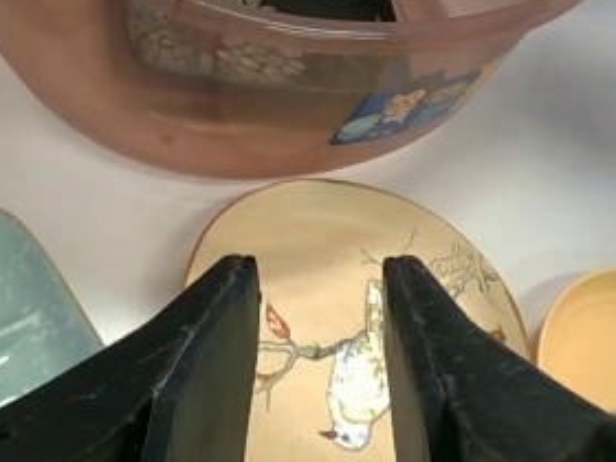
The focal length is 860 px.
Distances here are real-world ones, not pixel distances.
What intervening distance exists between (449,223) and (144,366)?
472mm

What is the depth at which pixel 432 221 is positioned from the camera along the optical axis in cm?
52.0

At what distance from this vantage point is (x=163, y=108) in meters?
0.449

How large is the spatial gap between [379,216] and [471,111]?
153mm

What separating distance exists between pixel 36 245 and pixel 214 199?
0.369 ft

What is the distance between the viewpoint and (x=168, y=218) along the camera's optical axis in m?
0.487

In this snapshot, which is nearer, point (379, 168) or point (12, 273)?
point (12, 273)

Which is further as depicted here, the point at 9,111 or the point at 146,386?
the point at 9,111

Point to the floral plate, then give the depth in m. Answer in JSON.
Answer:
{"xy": [344, 364], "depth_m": 0.467}

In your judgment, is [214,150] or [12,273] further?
[214,150]

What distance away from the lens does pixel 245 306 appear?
0.146 m

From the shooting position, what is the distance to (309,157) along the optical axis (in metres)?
0.501

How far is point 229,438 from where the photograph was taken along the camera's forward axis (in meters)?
0.131

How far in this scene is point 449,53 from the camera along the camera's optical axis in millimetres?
441

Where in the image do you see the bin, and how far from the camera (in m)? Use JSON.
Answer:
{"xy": [113, 86], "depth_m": 0.446}

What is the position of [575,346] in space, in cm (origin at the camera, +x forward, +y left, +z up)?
(52.2, -16.3, -7.0)

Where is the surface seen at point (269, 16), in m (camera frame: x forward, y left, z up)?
(0.373, 0.017, 0.094)

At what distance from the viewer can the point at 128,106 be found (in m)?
0.456

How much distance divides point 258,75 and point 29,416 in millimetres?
346
